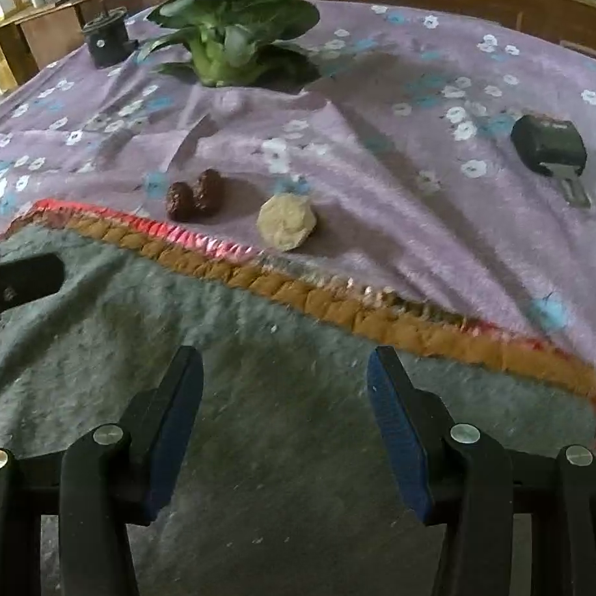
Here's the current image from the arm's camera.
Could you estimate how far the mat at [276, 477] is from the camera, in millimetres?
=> It's about 140 mm away.
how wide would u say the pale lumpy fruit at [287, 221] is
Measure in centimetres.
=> I'd estimate 3.2 cm.
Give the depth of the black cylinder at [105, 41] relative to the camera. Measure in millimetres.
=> I'd estimate 423 mm.
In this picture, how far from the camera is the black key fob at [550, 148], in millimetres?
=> The black key fob at [550, 148] sits about 218 mm away.
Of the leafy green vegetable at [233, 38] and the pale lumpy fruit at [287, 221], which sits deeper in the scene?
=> It's the leafy green vegetable.
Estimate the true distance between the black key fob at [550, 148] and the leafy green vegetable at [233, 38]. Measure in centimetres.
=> Roughly 24.5 cm.
